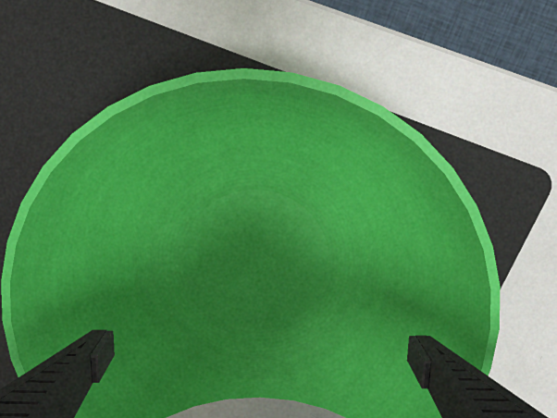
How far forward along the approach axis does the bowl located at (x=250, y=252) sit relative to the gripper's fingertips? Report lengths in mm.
About 70 mm
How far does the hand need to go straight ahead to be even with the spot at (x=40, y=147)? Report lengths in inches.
About 3.0 in
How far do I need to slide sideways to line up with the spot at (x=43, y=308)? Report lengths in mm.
82 mm to the left
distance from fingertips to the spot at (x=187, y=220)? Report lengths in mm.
About 81 mm
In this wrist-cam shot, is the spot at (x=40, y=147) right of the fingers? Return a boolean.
False
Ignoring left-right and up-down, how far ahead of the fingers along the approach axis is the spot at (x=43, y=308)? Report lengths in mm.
About 26 mm
